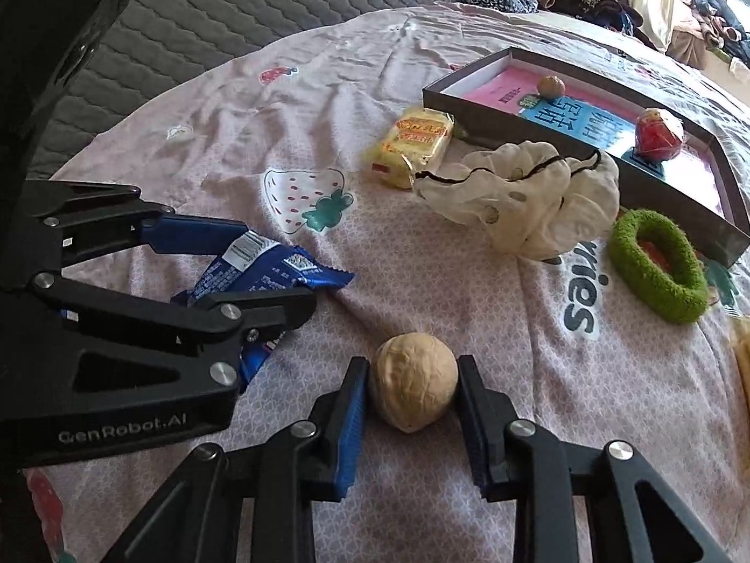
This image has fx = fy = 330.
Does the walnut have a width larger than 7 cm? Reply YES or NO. NO
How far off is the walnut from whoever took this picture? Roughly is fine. 10 cm
